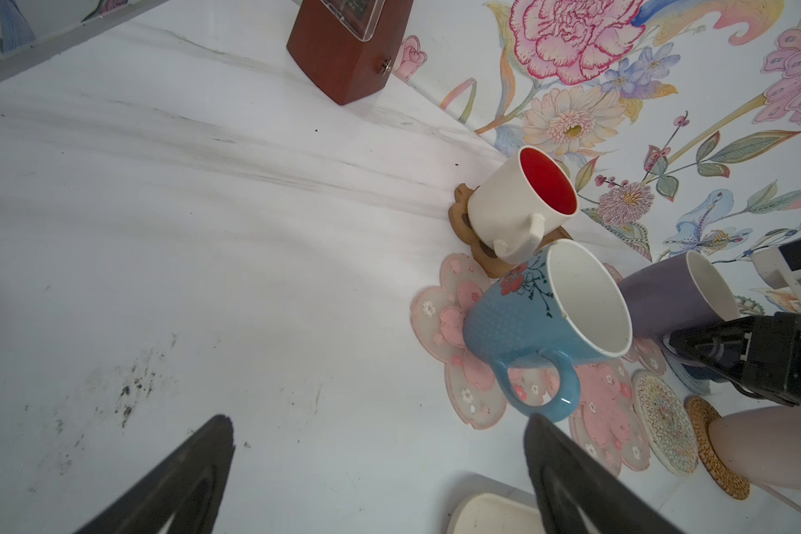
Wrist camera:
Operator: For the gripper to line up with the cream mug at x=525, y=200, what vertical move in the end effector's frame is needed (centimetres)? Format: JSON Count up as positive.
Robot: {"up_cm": 0.8}
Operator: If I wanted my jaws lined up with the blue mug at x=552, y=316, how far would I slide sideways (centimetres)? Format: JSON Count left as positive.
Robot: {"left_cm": -11.3}
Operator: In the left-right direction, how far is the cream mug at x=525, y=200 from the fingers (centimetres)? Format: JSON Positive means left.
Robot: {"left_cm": -14.2}
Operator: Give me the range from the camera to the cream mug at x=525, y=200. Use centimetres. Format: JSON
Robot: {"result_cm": 28.6}
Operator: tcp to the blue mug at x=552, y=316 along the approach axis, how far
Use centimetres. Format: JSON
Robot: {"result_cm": 9.5}
